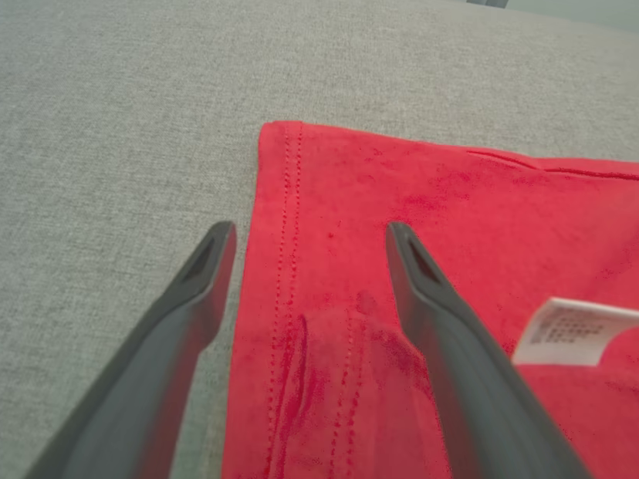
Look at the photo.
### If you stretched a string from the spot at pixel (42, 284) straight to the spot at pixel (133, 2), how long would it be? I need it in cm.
22.8

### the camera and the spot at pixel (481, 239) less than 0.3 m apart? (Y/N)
Y

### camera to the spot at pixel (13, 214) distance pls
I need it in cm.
13.6

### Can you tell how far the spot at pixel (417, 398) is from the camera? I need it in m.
0.114

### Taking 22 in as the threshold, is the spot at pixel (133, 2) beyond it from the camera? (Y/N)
N

